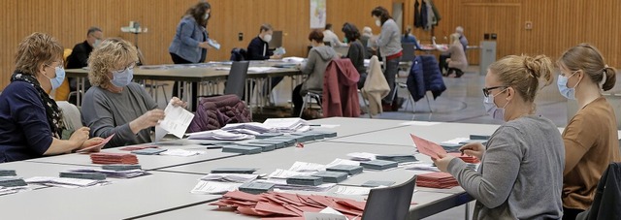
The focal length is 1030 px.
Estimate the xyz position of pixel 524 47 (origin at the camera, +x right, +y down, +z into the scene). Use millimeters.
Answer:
(5643, -1663, 27281)

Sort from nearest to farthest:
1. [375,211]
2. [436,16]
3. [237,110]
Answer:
[375,211]
[237,110]
[436,16]

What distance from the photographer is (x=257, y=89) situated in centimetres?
1302

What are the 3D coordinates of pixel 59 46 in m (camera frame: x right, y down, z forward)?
(-1.15, -0.29, 4.75)

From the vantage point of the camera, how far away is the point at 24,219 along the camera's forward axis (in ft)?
9.27

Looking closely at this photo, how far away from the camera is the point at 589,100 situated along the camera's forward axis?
4250 mm

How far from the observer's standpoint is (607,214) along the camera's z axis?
128 inches

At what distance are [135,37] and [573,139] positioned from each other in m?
13.5

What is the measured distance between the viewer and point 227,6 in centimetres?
1922

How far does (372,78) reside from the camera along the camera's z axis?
11.9 meters

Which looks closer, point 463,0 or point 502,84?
point 502,84

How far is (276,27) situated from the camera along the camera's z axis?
826 inches

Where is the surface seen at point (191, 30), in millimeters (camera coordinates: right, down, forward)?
(-1408, -942, 12250)

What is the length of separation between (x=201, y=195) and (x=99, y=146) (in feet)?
4.14

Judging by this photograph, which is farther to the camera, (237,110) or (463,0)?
(463,0)

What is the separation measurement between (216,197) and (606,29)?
79.7 feet

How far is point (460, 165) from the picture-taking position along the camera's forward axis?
11.3ft

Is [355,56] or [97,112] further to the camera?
[355,56]

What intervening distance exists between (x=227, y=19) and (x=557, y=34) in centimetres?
1086

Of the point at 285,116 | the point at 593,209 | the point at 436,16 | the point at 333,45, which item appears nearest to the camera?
the point at 593,209

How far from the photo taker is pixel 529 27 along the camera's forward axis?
88.8 feet

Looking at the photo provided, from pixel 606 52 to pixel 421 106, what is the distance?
44.2 ft

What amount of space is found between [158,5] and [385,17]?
4.86 meters
